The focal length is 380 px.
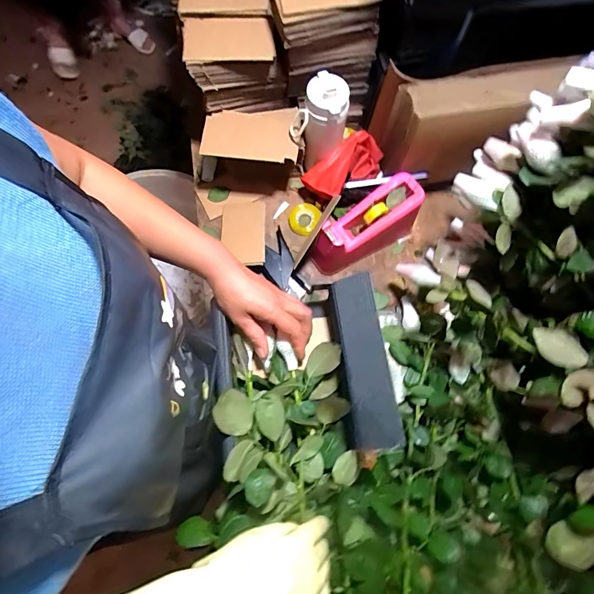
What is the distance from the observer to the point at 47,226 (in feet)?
0.840

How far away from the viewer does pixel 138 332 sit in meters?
0.285

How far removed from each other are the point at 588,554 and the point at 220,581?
470mm

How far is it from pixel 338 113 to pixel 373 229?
0.648ft

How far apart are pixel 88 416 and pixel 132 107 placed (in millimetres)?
1983

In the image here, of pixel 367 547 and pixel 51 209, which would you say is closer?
pixel 51 209

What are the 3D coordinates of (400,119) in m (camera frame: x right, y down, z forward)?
(0.164, -0.281, 0.608)

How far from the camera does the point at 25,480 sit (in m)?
0.204

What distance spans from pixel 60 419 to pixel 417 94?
2.078ft

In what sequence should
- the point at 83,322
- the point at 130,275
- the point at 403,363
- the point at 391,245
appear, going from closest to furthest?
the point at 83,322, the point at 130,275, the point at 403,363, the point at 391,245

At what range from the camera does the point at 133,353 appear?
0.278 m

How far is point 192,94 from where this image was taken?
210.1 centimetres

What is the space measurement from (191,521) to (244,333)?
240 millimetres

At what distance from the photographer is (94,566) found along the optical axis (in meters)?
0.541

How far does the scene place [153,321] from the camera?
30.3cm

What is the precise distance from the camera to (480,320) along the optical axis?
1.771 feet

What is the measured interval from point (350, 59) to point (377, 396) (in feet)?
1.752

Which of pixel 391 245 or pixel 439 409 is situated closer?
pixel 439 409

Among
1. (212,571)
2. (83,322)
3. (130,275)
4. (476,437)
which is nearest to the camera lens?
(83,322)

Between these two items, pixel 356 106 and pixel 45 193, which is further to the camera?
pixel 356 106

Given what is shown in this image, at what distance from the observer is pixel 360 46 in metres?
0.606

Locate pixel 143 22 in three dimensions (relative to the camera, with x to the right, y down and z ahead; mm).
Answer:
(-853, -1525, 2134)

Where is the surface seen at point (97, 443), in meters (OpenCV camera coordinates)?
(-0.127, 0.093, 0.244)
